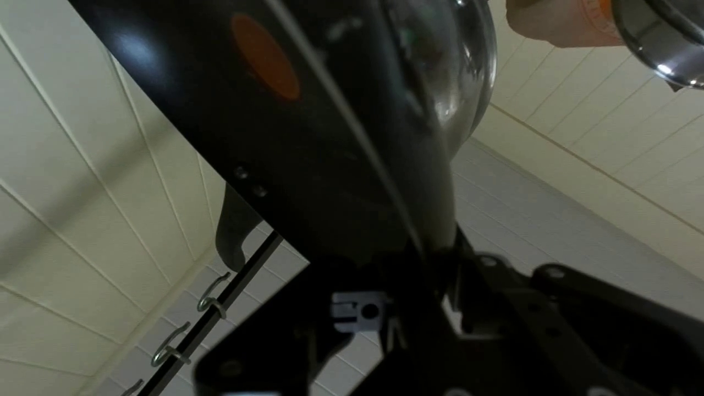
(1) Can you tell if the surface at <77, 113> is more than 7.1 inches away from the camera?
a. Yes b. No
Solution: a
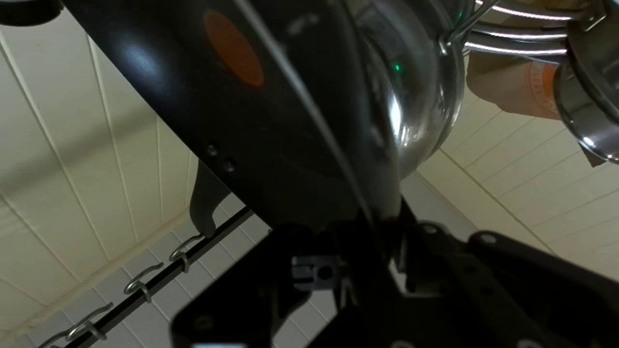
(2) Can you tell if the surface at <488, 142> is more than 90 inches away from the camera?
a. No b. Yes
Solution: a
